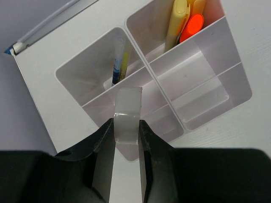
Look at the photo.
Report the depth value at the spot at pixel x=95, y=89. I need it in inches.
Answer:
10.4 in.
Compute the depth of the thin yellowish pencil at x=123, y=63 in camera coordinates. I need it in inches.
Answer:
8.9 in.
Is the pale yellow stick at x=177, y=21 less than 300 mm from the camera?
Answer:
Yes.
